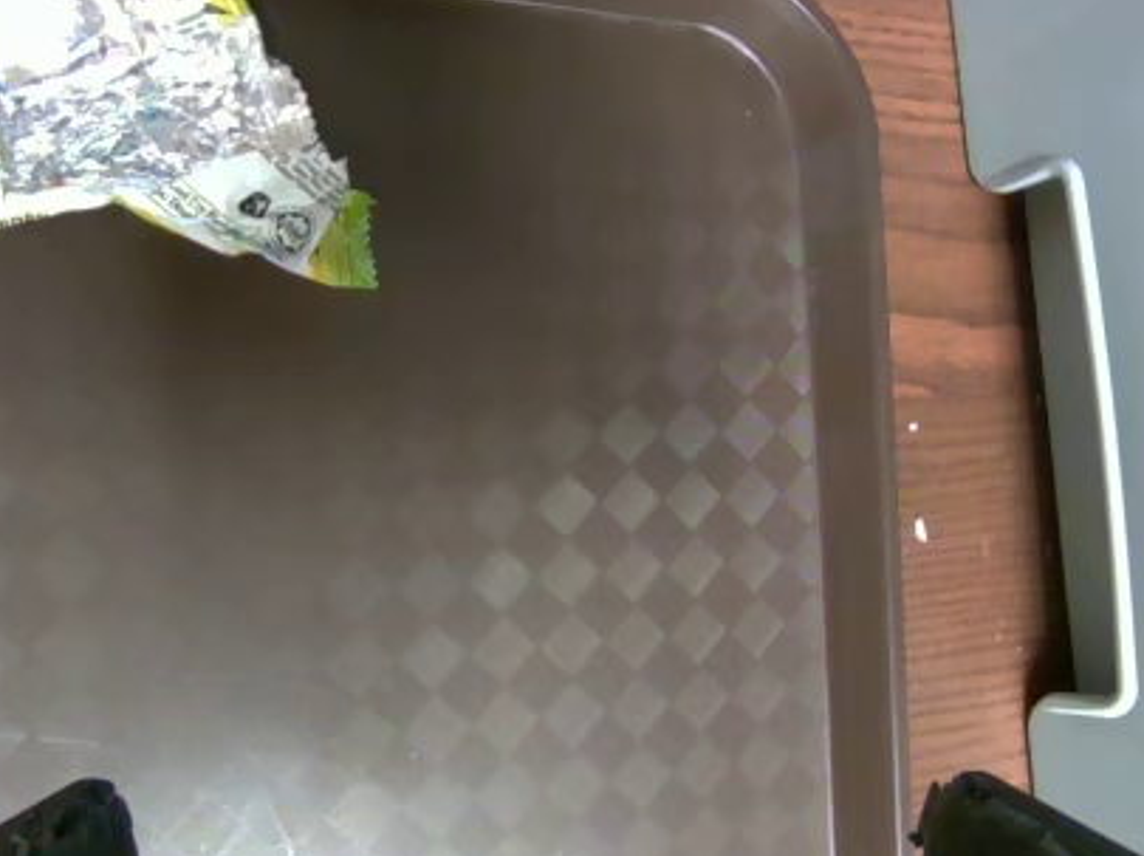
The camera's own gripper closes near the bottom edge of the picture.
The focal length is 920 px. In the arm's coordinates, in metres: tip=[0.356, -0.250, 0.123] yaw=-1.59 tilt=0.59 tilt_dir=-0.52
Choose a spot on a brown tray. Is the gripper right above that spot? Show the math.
Brown tray: at (399, 569)
Going straight down, the gripper lands at: (352, 671)
Error right in the image ~ 0.011 m
Error up in the image ~ 0.024 m
Image right, in the arm's axes = (cos(yaw), sin(yaw)) = (cos(-1.59), sin(-1.59)) = (-0.019, -1.000)
Image up, in the arm's axes = (-sin(yaw), cos(yaw)) = (1.000, -0.019)
Move = error right * image right + error up * image up = 0.011 * (-0.019, -1.000) + 0.024 * (1.000, -0.019) = (0.024, -0.011) m
Target = tip + move = (0.356, -0.250) + (0.024, -0.011) = (0.380, -0.261) m
Length of the move = sqrt(0.024**2 + (-0.011)**2) = 0.026 m
Lined up (within 0.02 m)? 0.026 >= 0.02, so no
